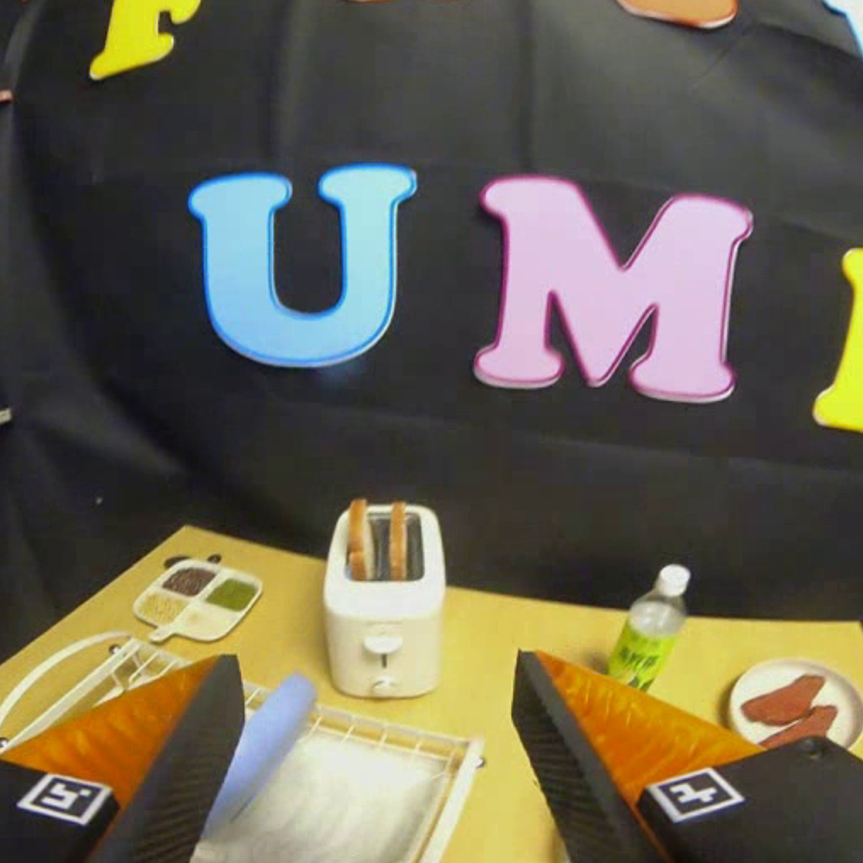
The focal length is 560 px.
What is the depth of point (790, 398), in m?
0.61
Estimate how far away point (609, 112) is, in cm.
55.0
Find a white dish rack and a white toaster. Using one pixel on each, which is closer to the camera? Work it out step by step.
White dish rack: pixel (333, 843), depth ≈ 34.8 cm
White toaster: pixel (386, 609), depth ≈ 49.7 cm
Compare the depths: 34.8 < 49.7
Closer to the camera: white dish rack
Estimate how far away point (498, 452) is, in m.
0.76
